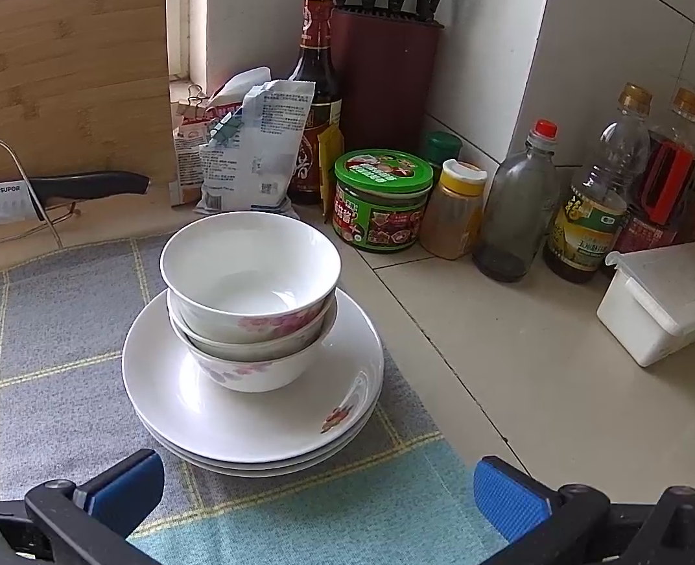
depth of the cloth at (13, 348):
34 cm
depth of point (343, 63):
50 cm
depth of point (152, 522):
25 cm
depth of point (653, 36):
46 cm
